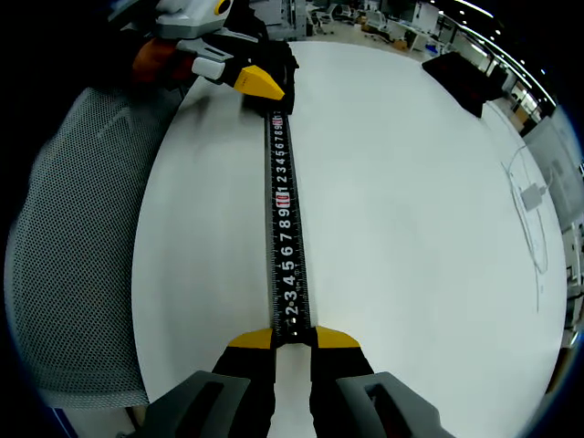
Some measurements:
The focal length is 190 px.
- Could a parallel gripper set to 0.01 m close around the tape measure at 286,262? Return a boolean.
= False
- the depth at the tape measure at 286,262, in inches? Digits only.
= 4.7
